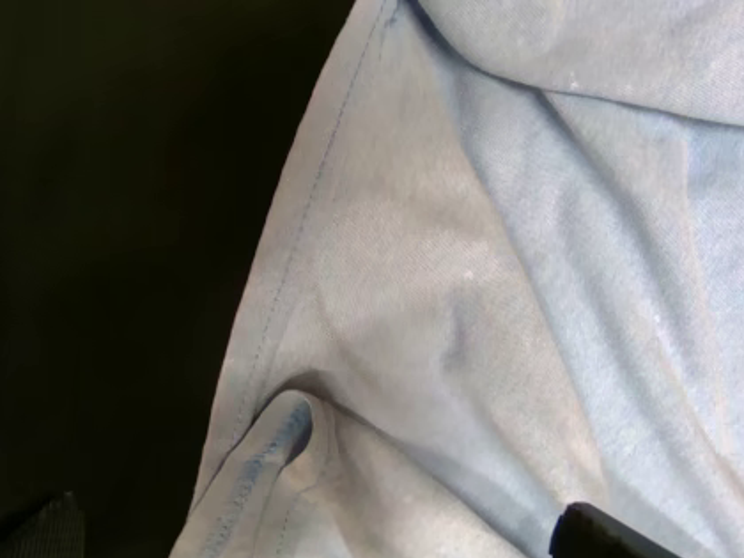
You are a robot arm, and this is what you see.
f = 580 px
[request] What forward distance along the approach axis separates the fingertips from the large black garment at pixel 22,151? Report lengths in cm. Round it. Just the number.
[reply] 10
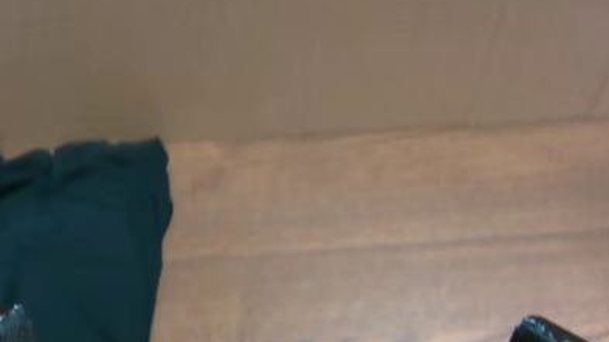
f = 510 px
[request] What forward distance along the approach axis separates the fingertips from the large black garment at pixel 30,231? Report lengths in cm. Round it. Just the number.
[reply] 31
